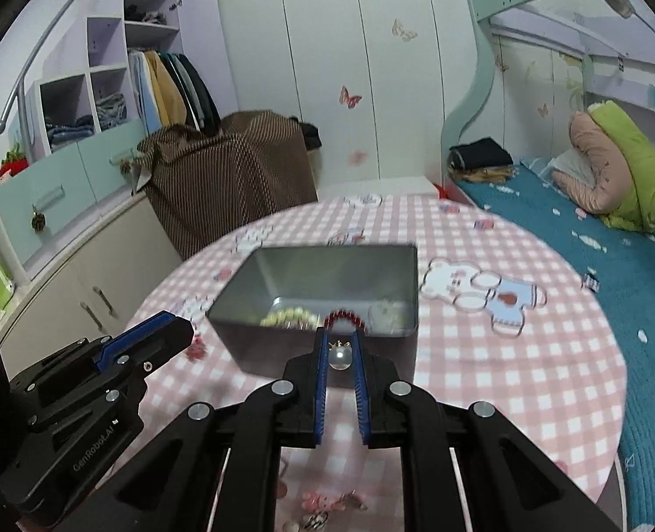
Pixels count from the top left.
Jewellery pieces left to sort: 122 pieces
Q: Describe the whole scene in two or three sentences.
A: A black gripper holds a small pearl-like piece of jewellery over a round table with a pink-and-white checked cloth, where a grey box holds beaded bracelets. Behind the table are a chair draped with a brown patterned cover, hanging clothes and a bed with a teal cover. The white wall at the back is decorated with butterflies.
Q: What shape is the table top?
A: The table top is round.
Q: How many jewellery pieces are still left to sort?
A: There are 122 pieces left to sort.
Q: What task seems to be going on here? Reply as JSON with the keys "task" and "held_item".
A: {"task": "sorting jewellery with a box", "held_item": "small piece with a pearl-like bead"}
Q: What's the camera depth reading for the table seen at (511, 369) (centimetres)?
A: Approximately 16.2 centimeters
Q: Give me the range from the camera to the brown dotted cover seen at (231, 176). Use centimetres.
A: Approximately 79.1 centimeters
